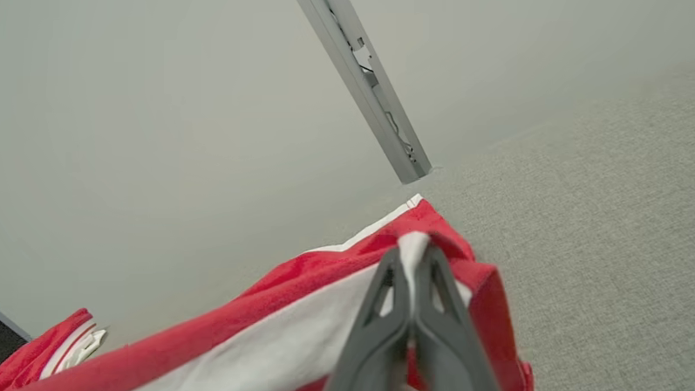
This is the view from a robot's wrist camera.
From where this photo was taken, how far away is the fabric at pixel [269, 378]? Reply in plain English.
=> Looking through the camera, the fabric at pixel [269, 378] is about 121 millimeters away.
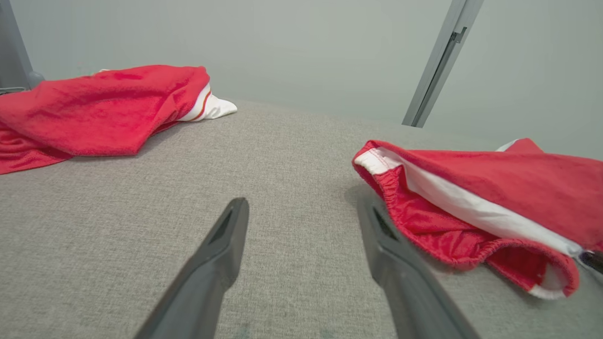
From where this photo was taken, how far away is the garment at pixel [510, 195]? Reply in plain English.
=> Looking through the camera, the garment at pixel [510, 195] is about 193 millimeters away.
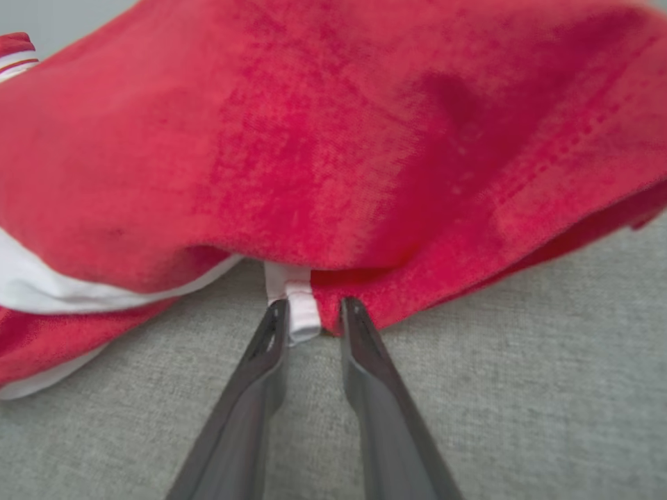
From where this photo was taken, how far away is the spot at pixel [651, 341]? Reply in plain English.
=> Looking through the camera, the spot at pixel [651, 341] is about 96 millimeters away.
